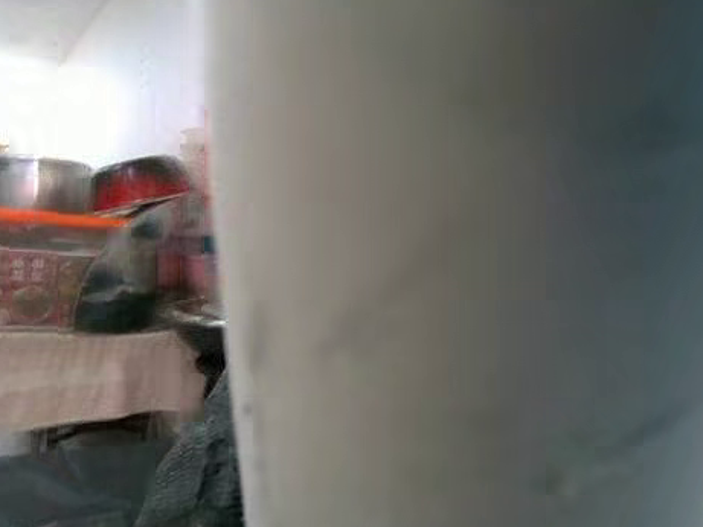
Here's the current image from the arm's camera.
What is the distance between the camera and the white tube at (503, 276), in cm? Number only.
Answer: 5.4
Estimate the camera's range to pixel (534, 66). (Unit: cm) Number only.
Answer: 5.0
Estimate how far from the lens pixel (290, 316) is. (Unit: cm) Number only.
Answer: 6.0
